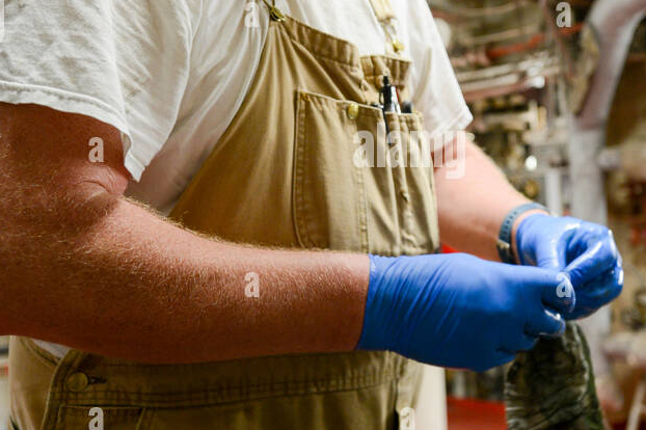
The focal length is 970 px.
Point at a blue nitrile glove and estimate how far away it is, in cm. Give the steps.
Position in the image: (458, 310)
Opposite edges: (366, 306), (567, 310)
Size in the image = √((567 - 366)² + (310 - 306)²) = 201 px
Real size ≈ 19.3 cm
Distance = focal length × real size / size in the image = 970 × 19.3 / 201 = 93.1 cm
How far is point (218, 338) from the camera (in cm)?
81.5
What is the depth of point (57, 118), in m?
0.761
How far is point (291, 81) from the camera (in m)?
0.964
